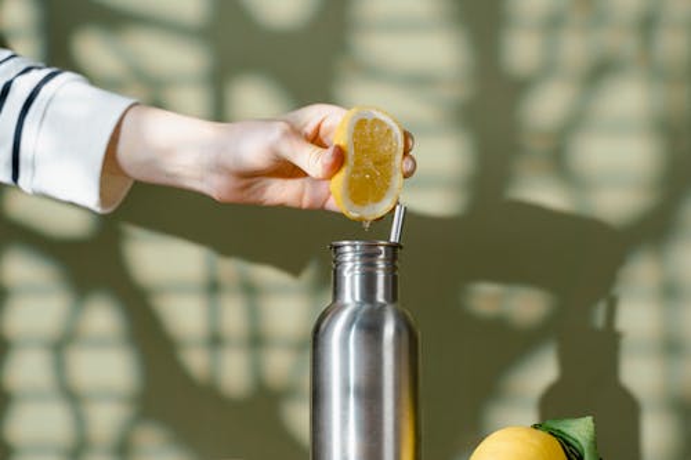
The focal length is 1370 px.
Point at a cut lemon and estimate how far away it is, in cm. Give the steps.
Pixel: (368, 163)
Endpoints: (365, 220), (372, 108)
Apparent size = √((372 - 365)² + (220 - 108)²) = 112 px
Actual size ≈ 8.1 cm
Distance from the camera = focal length × actual size / apparent size = 1370 × 8.1 / 112 = 99.1 cm
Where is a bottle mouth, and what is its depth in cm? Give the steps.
Pixel: (364, 243)
Endpoints: (329, 245), (402, 245)
Apparent size = 402 - 329 = 73 px
Actual size ≈ 5.2 cm
Distance from the camera = focal length × actual size / apparent size = 1370 × 5.2 / 73 = 97.6 cm
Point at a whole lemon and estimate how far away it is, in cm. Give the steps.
Pixel: (518, 445)
Endpoints: (476, 448), (560, 445)
Apparent size = √((560 - 476)² + (448 - 445)²) = 84 px
Actual size ≈ 6.0 cm
Distance from the camera = focal length × actual size / apparent size = 1370 × 6.0 / 84 = 97.9 cm
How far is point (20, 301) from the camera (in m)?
1.15
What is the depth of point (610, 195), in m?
1.15
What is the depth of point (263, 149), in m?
1.01
